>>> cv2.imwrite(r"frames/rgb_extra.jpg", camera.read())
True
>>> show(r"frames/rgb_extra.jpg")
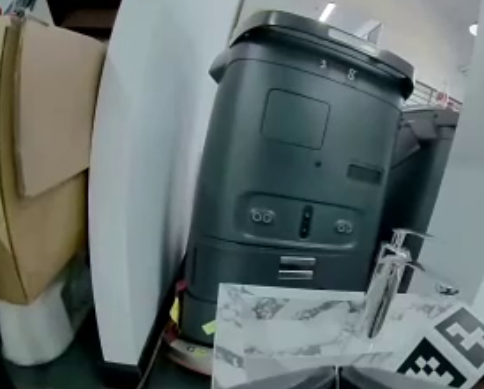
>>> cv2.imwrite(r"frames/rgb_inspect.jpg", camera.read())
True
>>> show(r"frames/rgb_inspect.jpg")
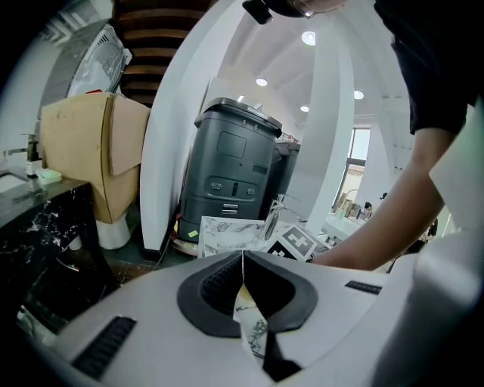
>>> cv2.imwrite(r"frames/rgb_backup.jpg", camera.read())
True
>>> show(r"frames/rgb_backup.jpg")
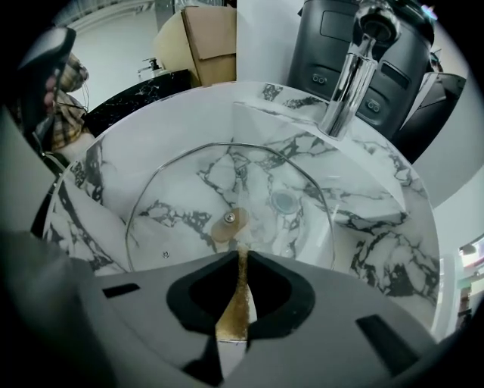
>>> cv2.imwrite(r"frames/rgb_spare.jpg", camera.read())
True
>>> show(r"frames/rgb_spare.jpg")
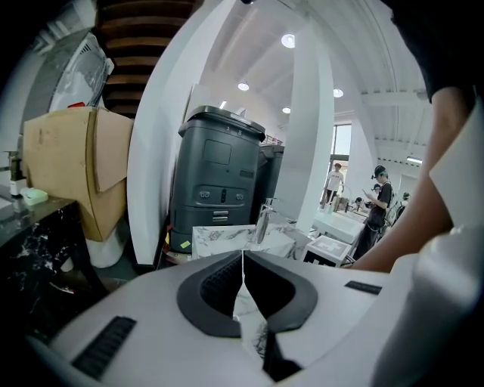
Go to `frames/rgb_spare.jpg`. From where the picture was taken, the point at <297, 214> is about 60.8 centimetres away.
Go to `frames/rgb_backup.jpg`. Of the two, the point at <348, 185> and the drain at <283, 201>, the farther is the drain at <283, 201>.
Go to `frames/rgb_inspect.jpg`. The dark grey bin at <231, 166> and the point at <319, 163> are 49.3 centimetres apart.
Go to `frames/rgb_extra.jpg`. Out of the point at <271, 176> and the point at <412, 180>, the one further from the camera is the point at <412, 180>.
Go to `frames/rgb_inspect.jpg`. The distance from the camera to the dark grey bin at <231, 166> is 64.9 centimetres.
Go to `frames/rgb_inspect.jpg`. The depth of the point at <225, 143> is 59.8 centimetres.
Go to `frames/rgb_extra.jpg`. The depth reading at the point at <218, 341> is 25.8 centimetres.
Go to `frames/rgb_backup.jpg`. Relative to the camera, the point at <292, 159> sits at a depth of 20.2 centimetres.
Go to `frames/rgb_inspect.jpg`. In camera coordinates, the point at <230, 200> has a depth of 70.9 centimetres.
